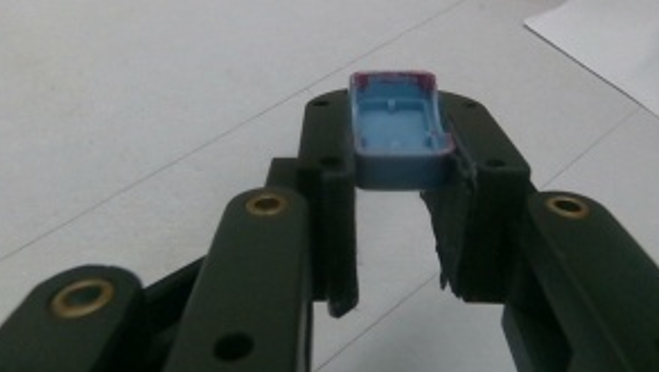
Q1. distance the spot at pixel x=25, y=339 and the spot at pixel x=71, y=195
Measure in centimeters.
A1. about 13.7 cm

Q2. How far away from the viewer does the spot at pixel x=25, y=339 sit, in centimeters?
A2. about 5.7 cm

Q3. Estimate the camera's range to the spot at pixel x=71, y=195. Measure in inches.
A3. about 7.1 in

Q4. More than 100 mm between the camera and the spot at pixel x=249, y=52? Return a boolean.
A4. true

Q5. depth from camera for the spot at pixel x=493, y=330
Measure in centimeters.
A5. about 14.2 cm

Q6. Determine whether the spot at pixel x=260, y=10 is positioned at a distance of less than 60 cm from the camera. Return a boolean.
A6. true

